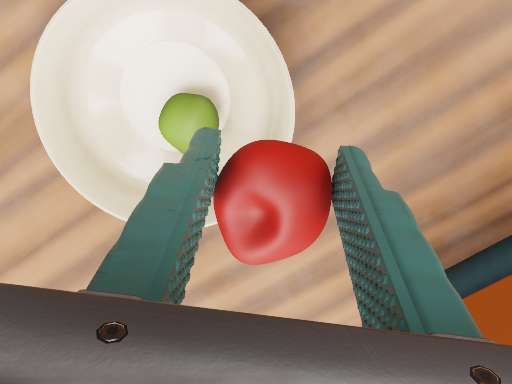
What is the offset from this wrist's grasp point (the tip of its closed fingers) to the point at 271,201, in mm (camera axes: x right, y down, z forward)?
(-3, 17, -27)

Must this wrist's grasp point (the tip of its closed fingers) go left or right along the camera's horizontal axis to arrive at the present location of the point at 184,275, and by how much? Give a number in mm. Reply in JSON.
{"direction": "left", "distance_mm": 29}

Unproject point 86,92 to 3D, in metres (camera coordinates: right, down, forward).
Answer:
(-0.120, -0.070, 0.327)

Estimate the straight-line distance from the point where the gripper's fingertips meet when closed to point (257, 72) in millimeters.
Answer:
128

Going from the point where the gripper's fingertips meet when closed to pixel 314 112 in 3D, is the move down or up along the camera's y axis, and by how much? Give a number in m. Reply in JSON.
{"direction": "up", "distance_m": 0.046}

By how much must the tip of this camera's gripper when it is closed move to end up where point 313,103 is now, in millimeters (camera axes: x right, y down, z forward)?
(33, -52, 133)

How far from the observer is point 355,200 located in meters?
0.159

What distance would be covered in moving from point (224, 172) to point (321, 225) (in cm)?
4.6

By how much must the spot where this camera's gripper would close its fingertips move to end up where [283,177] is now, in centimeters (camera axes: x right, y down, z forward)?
(0.1, 0.8, -2.7)

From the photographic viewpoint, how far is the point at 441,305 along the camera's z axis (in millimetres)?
105

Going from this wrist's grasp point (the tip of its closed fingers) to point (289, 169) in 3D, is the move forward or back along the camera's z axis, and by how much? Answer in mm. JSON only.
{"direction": "back", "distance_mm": 25}

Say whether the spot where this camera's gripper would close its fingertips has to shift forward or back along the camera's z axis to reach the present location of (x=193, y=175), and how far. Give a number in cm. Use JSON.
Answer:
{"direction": "back", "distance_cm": 5.5}

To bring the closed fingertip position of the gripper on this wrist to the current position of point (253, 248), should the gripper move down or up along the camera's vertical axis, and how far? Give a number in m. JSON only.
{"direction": "down", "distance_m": 0.037}

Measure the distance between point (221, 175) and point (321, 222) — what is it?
4.6cm

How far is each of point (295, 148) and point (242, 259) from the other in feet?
0.169

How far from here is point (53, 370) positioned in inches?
2.50

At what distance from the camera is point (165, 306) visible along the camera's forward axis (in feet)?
0.256

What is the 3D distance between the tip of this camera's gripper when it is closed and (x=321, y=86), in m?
0.148

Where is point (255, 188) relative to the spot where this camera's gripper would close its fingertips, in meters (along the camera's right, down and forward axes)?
(-0.010, 0.012, -0.028)

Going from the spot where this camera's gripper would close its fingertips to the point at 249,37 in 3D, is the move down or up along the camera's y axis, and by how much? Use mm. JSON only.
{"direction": "up", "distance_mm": 86}
